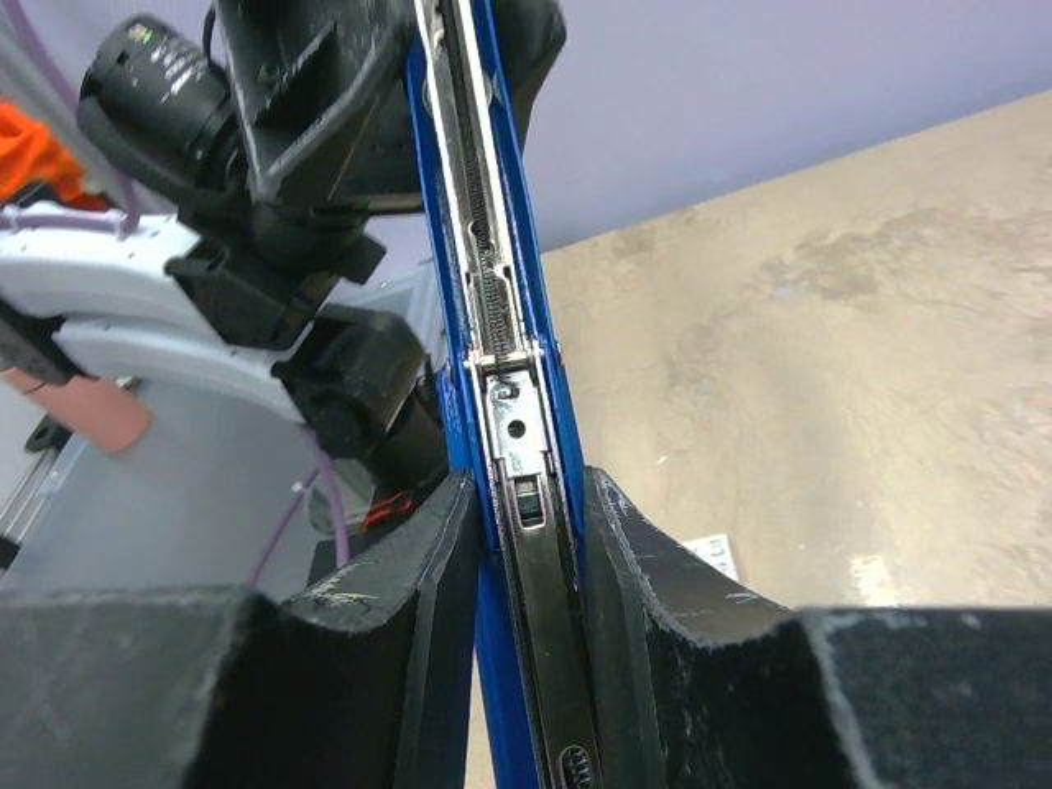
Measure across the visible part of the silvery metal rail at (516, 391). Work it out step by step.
Real span ≈ 1.5 cm
Endpoints: (476, 399), (545, 386)
Apparent span = √((545 − 476)² + (399 − 386)²) = 70 px
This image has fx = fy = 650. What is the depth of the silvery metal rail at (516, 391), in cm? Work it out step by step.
Depth = focal length × real span ÷ apparent span = 650 × 1.5 ÷ 70 = 13.9 cm
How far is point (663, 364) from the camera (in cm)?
49.5
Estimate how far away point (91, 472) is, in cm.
69.6
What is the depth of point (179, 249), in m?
0.349
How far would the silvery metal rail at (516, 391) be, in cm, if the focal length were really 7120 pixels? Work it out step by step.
Depth = focal length × real span ÷ apparent span = 7120 × 1.5 ÷ 70 = 152.6 cm
